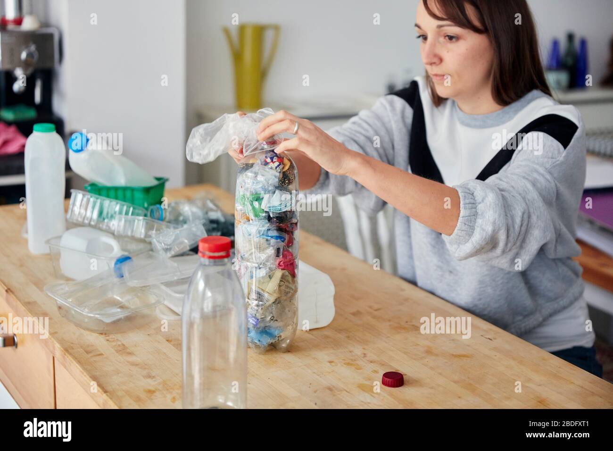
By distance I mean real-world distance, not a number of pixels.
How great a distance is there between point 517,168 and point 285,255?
1.56ft

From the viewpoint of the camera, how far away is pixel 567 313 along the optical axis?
1.45m

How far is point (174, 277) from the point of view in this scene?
1.24m

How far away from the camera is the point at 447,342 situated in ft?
3.69

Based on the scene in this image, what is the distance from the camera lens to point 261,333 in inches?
41.1

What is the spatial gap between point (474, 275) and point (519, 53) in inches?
17.6

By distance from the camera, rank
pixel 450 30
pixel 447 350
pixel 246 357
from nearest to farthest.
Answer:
pixel 246 357 → pixel 447 350 → pixel 450 30

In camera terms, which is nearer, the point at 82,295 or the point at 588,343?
the point at 82,295

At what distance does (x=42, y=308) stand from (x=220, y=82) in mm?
1861

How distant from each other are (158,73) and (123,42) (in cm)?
15

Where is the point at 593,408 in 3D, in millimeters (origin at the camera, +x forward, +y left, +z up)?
(939, -379, -241)

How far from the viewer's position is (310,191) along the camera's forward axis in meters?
1.47

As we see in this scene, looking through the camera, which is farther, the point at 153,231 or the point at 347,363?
the point at 153,231

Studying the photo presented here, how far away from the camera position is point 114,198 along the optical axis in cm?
146

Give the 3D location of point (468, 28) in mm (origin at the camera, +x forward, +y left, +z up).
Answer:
(1344, -306, 372)

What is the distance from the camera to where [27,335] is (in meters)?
1.18

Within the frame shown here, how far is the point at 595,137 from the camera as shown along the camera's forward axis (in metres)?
2.86

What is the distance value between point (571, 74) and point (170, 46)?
207 centimetres

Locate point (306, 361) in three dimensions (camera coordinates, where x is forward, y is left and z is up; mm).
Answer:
(1052, 0, -200)

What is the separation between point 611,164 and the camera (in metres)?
2.55

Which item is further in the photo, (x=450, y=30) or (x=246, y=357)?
(x=450, y=30)

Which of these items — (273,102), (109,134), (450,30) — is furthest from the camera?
(273,102)
